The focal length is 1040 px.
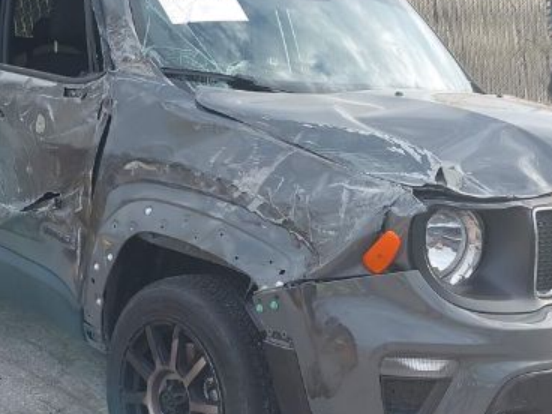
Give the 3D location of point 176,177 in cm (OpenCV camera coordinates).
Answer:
(-31, -9, 327)

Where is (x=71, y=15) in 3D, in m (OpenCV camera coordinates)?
(-0.80, -0.74, 4.06)

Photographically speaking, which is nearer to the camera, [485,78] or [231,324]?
[231,324]

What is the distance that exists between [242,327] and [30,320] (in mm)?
2714

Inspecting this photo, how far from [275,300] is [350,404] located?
0.36 m

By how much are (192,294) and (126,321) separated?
385 mm

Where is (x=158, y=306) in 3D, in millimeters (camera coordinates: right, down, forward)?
(-371, 315, 3248)

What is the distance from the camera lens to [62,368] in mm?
4734

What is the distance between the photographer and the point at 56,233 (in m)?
3.87

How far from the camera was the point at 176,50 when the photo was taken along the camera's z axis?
11.9ft

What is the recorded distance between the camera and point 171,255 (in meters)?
3.51

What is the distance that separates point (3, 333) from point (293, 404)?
2.70m

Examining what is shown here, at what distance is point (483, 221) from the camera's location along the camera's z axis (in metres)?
2.86

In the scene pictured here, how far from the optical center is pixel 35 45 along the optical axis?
4.29 metres

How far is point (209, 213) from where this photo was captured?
123 inches

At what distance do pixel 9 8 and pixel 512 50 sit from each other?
8784 mm

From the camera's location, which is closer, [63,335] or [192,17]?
[192,17]

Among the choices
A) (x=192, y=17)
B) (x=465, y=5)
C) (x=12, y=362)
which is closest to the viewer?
(x=192, y=17)

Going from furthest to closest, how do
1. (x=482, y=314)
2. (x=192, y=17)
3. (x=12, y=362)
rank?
(x=12, y=362) > (x=192, y=17) > (x=482, y=314)

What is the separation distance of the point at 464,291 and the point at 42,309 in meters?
1.90

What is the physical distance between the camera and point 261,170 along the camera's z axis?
3.00 metres

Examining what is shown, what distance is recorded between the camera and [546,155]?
303 cm

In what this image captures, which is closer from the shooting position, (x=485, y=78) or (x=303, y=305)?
(x=303, y=305)
